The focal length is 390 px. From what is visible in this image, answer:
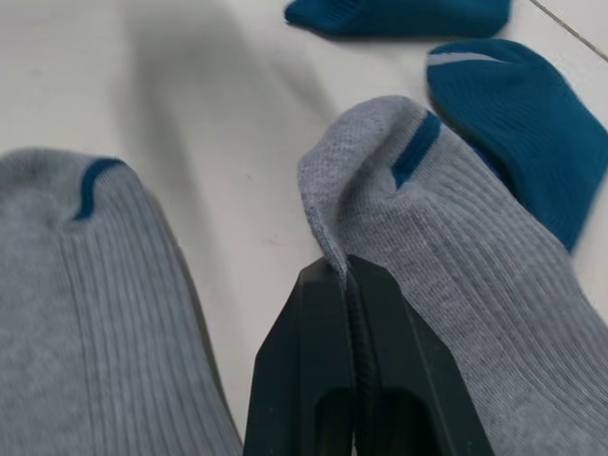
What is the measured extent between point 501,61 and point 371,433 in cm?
19.9

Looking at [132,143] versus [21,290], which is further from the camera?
[132,143]

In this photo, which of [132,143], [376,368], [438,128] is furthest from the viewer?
[132,143]

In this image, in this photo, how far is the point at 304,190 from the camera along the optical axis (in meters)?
0.096

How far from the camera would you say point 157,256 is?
122 mm

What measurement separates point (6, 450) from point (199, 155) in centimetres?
12.9

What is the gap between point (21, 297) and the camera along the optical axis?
11.1 cm

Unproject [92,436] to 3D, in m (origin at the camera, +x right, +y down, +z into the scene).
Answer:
(-0.050, 0.049, 0.092)

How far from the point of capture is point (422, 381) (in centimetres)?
6.0

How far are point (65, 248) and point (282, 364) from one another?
0.092m

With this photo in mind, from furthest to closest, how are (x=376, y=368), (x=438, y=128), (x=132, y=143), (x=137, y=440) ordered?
(x=132, y=143), (x=438, y=128), (x=137, y=440), (x=376, y=368)

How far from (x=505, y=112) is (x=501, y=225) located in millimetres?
84

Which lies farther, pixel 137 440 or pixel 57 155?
pixel 57 155

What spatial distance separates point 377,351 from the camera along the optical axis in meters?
0.064

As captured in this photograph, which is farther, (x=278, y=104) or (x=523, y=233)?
(x=278, y=104)

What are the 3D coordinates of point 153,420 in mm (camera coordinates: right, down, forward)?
(-36, 47, 94)

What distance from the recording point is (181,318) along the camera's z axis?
112 millimetres

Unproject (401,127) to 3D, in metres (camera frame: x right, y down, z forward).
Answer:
(0.029, -0.030, 0.118)

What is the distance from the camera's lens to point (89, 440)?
92 millimetres

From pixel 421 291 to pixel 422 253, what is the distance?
11mm

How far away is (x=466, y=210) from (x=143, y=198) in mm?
104

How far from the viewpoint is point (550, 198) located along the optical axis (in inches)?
5.30

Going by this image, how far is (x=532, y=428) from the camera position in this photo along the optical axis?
0.087 metres
